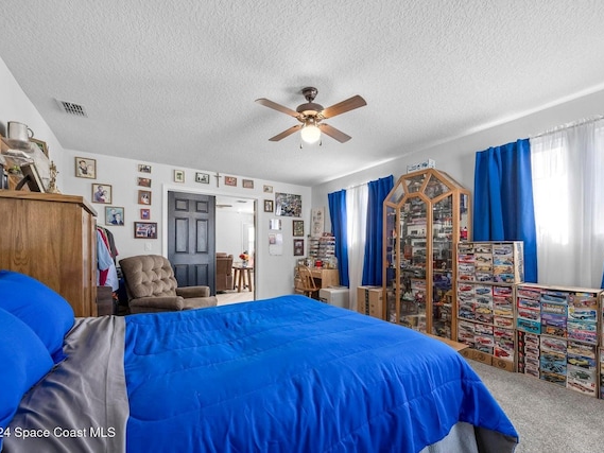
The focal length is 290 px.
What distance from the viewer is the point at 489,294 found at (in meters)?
2.89

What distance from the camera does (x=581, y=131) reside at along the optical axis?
8.23 feet

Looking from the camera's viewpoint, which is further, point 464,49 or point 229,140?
point 229,140

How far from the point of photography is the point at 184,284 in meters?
4.87

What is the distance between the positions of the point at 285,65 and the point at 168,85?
1.01 m

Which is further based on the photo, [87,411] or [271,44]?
[271,44]

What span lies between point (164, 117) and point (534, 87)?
336 cm

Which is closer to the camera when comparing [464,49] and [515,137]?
[464,49]

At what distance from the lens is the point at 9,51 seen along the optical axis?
6.43ft

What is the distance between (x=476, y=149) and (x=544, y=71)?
1.25 m

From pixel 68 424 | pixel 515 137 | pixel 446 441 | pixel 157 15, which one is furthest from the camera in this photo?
pixel 515 137

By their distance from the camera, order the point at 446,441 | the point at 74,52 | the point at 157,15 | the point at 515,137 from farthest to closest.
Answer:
the point at 515,137, the point at 74,52, the point at 157,15, the point at 446,441

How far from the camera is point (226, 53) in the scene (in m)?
1.97

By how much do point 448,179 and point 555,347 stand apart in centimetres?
197

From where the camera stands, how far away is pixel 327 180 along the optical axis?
579 centimetres

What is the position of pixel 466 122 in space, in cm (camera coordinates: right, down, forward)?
(177, -112, 306)

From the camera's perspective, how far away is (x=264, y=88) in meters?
2.39

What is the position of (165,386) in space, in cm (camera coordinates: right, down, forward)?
(-47, 56, 103)

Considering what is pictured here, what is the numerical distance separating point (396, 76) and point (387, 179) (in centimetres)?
231

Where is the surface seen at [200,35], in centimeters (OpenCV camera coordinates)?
(-62, -117, 181)

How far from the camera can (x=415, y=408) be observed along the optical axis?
1244 millimetres

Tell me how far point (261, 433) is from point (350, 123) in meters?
2.83

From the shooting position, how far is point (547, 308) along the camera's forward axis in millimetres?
2494
